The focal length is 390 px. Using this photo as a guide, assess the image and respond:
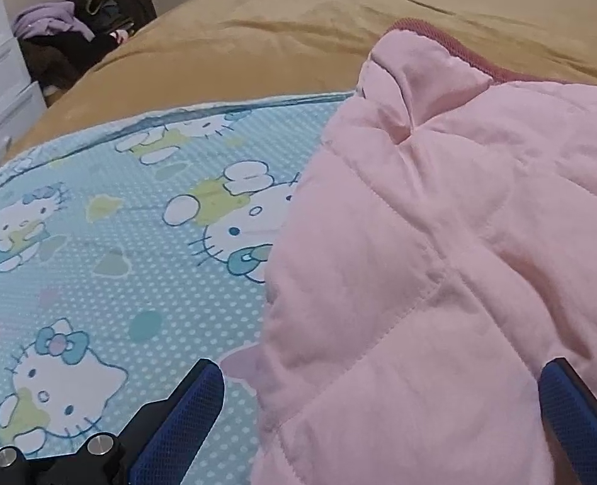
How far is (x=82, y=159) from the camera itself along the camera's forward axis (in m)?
0.346

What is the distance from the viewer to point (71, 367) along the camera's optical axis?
0.647ft

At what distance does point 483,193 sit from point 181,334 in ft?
0.544

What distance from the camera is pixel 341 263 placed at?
120 mm

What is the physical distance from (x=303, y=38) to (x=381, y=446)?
1.758ft

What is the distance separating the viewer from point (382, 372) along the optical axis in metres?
0.102

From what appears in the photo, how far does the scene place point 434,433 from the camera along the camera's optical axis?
88mm

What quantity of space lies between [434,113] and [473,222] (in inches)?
3.51

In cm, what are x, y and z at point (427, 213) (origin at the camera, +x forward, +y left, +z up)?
(12.7, -4.4, 1.0)

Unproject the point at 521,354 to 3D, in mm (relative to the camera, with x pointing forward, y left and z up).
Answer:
(95, -63, -33)

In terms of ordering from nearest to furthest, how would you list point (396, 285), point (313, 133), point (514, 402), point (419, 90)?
point (514, 402), point (396, 285), point (419, 90), point (313, 133)

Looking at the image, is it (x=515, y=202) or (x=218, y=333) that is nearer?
(x=515, y=202)

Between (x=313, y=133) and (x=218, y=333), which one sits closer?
(x=218, y=333)

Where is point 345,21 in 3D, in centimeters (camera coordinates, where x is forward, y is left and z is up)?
(53.6, -5.7, 34.5)

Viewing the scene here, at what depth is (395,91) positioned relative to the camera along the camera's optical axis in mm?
187

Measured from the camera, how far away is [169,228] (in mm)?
260

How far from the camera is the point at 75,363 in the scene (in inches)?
7.82

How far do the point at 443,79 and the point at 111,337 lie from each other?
240 mm

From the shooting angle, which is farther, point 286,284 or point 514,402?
point 286,284

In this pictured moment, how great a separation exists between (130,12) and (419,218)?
1.936 meters

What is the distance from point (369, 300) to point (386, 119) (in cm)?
9.8

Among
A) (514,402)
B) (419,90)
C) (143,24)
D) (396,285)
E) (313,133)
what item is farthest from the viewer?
(143,24)

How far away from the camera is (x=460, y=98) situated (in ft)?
0.617
